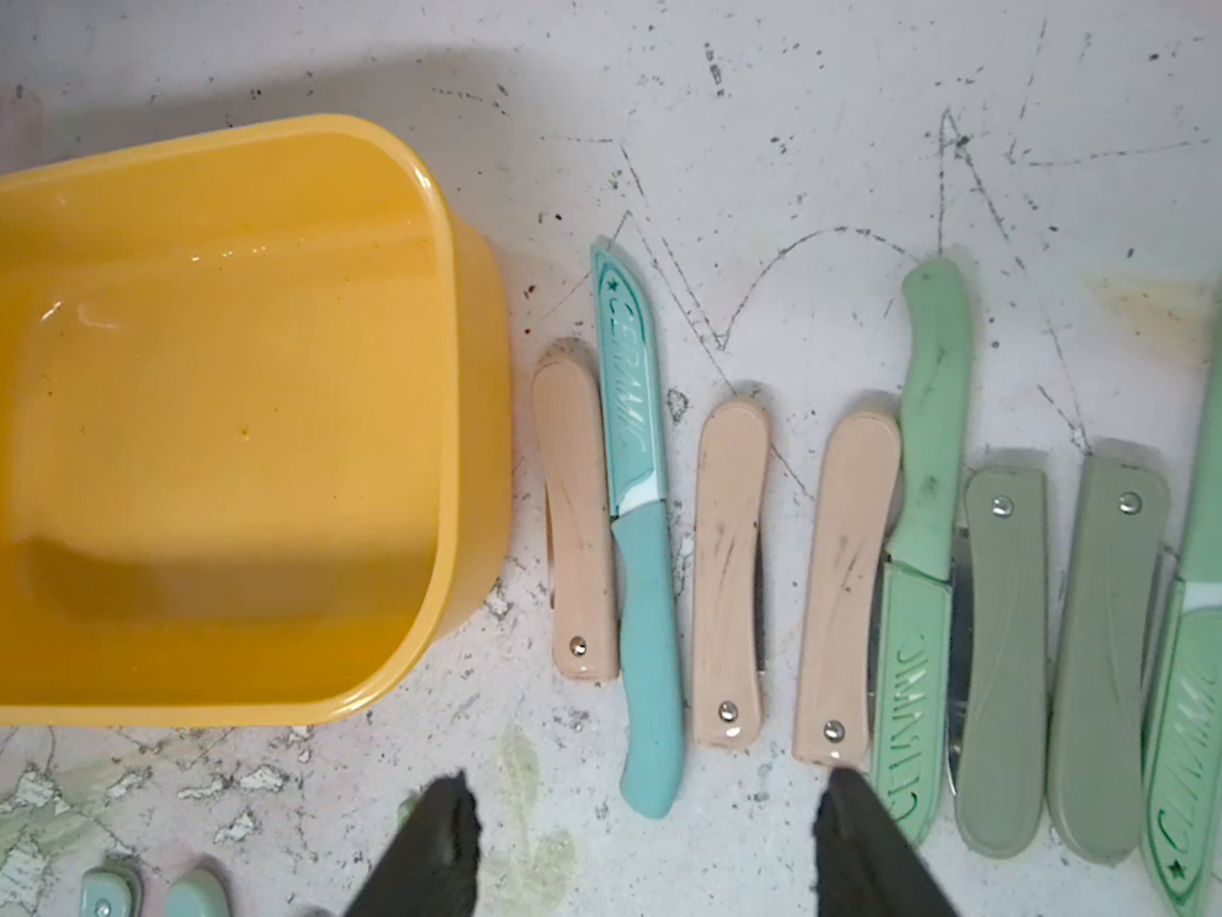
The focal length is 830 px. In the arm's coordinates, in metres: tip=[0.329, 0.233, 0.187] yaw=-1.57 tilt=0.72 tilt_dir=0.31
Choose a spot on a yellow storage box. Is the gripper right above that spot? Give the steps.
Yellow storage box: at (181, 419)
Where the gripper would land: (781, 649)
Gap right in the picture ≈ -0.232 m
Gap up in the picture ≈ 0.074 m
Picture right, in the arm's axes = (cos(yaw), sin(yaw)) = (cos(-1.57), sin(-1.57)) = (0.001, -1.000)
Picture up, in the arm's axes = (-sin(yaw), cos(yaw)) = (1.000, 0.001)
Move = gap right * picture right + gap up * picture up = -0.232 * (0.001, -1.000) + 0.074 * (1.000, 0.001) = (0.074, 0.232) m
New position = tip + move = (0.329, 0.233) + (0.074, 0.232) = (0.403, 0.465) m
Distance to move = sqrt(0.074^2 + 0.232^2) = 0.244 m
Lined up (within 0.02 m)? 0.244 >= 0.02, so no
